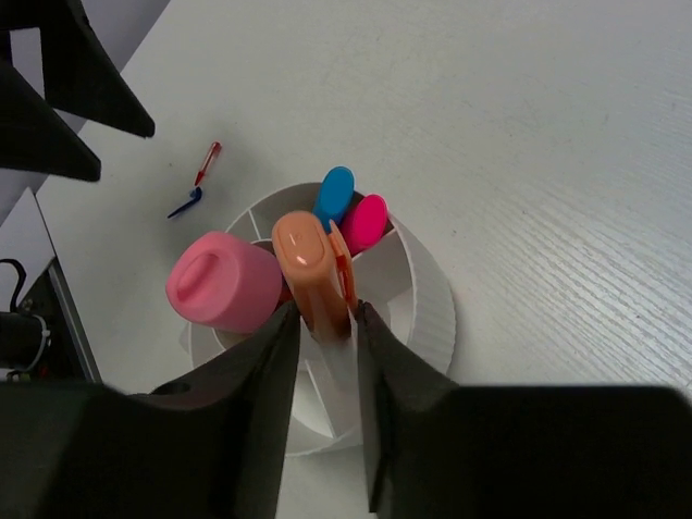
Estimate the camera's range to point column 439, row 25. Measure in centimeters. It's about 35.3 centimeters away.
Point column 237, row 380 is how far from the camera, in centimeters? Looks like 8.2 centimeters.
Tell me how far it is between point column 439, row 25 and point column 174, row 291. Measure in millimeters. Best guess: 309 millimeters.
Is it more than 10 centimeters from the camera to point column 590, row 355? yes
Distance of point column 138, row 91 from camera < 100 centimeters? yes
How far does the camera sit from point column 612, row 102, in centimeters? About 26.6 centimeters.
